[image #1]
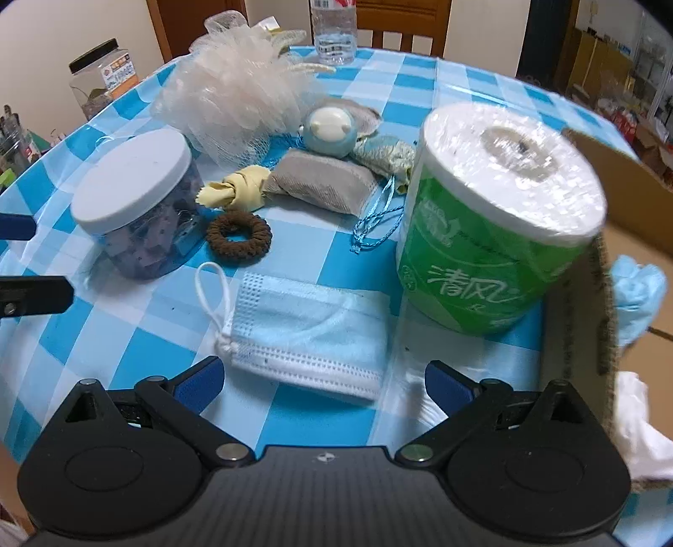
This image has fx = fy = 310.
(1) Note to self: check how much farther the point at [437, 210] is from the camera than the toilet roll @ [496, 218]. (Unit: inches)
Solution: 0.9 inches
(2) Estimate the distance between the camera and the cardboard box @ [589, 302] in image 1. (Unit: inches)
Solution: 4.6 inches
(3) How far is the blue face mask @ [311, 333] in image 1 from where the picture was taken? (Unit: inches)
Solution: 5.9 inches
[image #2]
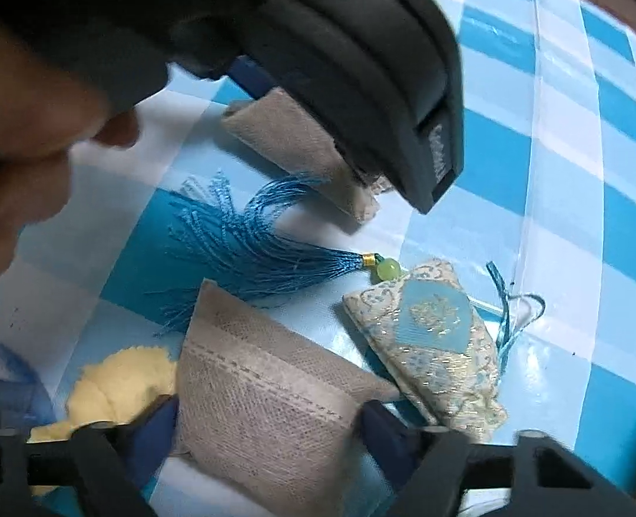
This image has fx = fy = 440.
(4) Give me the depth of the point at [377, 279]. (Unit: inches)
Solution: 7.2 inches
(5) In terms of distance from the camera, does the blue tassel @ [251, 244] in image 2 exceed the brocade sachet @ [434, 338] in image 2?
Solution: Yes
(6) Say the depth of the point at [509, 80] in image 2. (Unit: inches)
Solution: 9.6 inches
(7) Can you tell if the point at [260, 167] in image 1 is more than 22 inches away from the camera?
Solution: No
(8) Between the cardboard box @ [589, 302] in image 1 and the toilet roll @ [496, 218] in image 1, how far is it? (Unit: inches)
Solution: 3.1 inches
